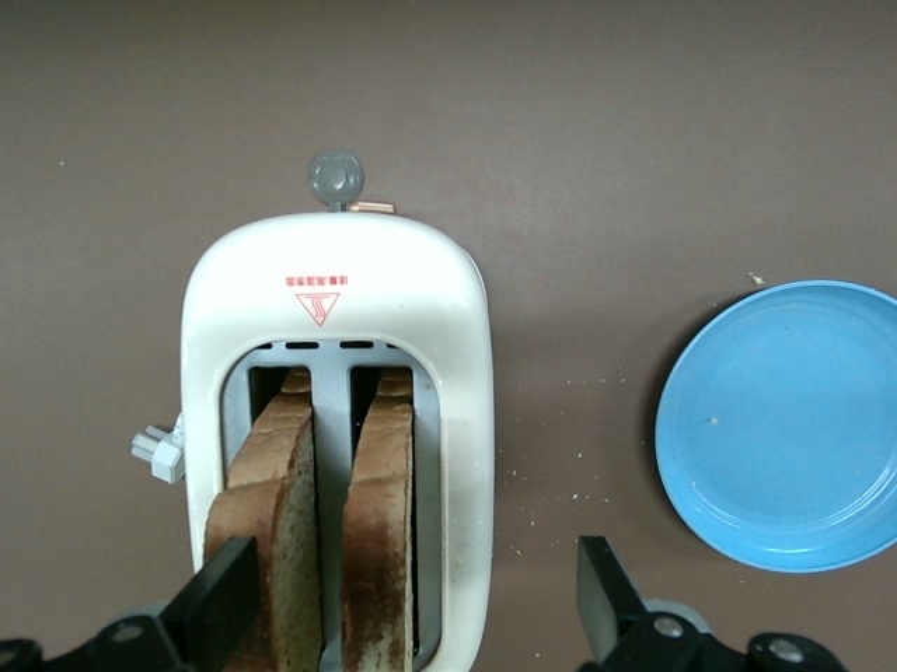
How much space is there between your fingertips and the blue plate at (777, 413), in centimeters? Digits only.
31.2

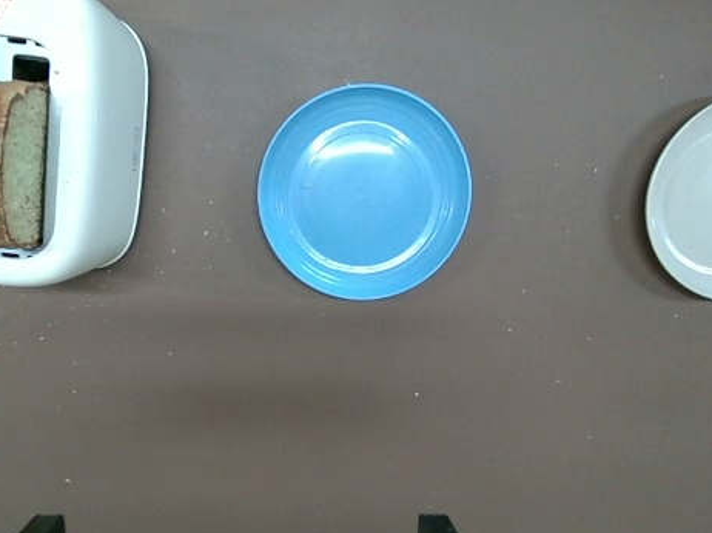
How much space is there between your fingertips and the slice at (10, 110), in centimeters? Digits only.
29.7

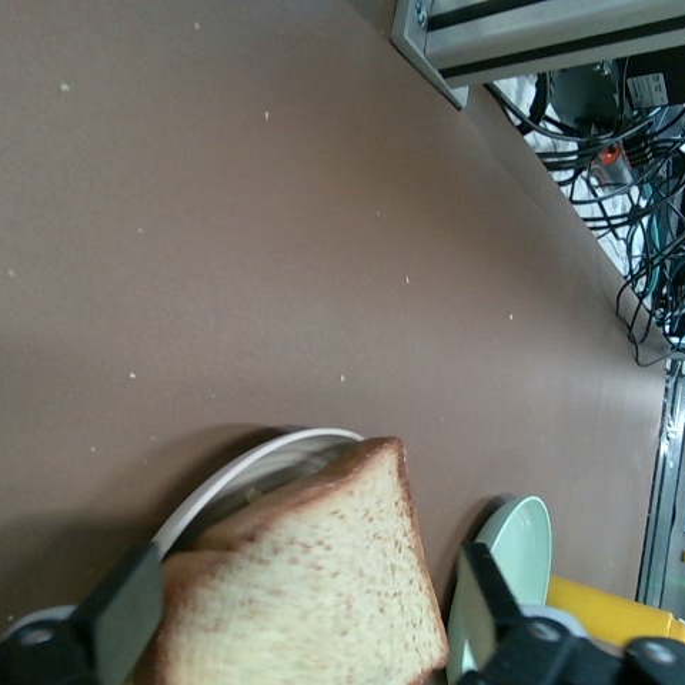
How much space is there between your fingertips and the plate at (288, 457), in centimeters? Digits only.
9.6

